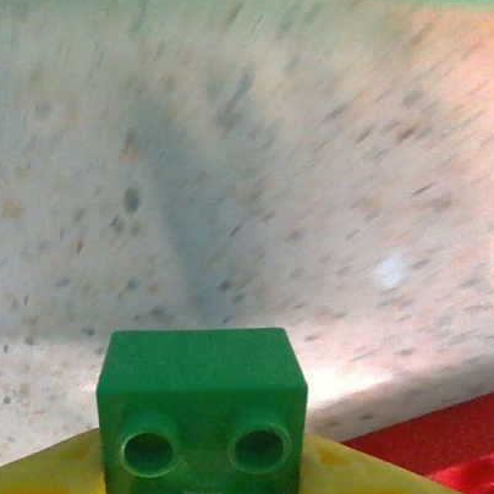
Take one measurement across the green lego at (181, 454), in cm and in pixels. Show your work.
Real span ≈ 3.3 cm
Edges: (103, 454), (300, 454)
Span in pixels = 300 − 103 = 197 px
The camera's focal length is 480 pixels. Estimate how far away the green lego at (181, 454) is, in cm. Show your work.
Distance = focal length × real span / span in pixels = 480 × 3.3 / 197 = 8.0 cm
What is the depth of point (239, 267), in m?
0.11
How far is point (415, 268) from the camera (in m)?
0.12
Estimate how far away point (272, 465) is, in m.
0.08
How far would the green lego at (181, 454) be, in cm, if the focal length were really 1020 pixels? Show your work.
Distance = focal length × real span / span in pixels = 1020 × 3.3 / 197 = 17.1 cm
